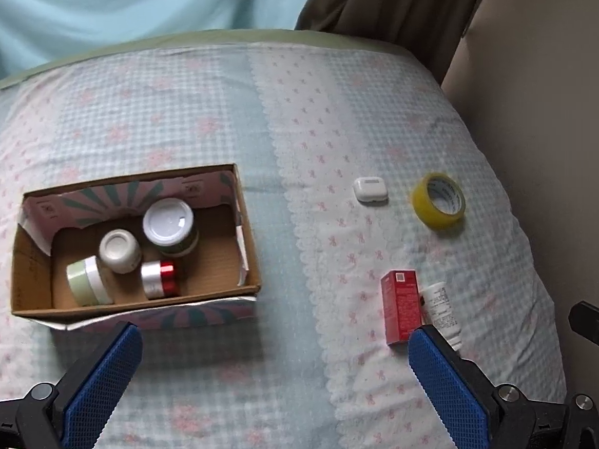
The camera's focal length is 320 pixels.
> If a hook dragged the white lid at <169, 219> horizontally until it lined up with the picture's centre, would it move right or left?
Right
> Would a leftward swipe starting at the white bottle at <435, 295>, as seen by the camera, head toward the white lid?
Yes
> In a Cartesian frame with y pointing up over the image, would subtracting the y of the white bottle at <435, 295> from the y of the white lid give a negative or positive number?
Positive
> Would the white bottle at <435, 295> survive a crop that discards the right half of the image?
No
